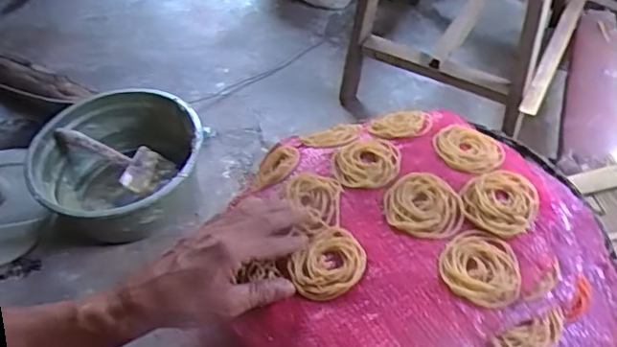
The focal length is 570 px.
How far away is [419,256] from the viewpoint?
52.1cm

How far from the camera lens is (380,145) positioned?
60.5 centimetres

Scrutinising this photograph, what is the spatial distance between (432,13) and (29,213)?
147.2cm

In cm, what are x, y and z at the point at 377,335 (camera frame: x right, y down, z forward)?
(5.7, 13.4, 47.6)

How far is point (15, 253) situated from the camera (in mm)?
1482

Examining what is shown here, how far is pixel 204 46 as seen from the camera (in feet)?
7.069

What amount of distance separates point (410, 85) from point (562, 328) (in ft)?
4.104

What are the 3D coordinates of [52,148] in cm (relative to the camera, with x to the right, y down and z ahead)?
(-68.9, -6.8, 154.0)

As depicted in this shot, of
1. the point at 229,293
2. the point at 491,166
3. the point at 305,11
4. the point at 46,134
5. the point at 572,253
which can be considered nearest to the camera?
the point at 229,293

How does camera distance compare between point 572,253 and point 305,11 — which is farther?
point 305,11

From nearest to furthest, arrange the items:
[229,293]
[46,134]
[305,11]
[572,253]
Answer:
[229,293] < [572,253] < [46,134] < [305,11]

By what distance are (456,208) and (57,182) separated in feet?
4.175

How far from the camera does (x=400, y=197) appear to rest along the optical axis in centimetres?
56.2

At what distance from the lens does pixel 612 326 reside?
1.648ft

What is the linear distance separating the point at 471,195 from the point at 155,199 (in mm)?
904

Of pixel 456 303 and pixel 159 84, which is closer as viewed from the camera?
pixel 456 303

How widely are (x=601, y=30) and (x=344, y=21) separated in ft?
2.698

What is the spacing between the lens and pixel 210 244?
1.575 ft

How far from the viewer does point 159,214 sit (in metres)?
1.420

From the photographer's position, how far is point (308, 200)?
0.577 metres

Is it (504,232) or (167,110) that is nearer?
(504,232)

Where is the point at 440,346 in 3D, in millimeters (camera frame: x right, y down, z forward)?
(108, 141, 468)
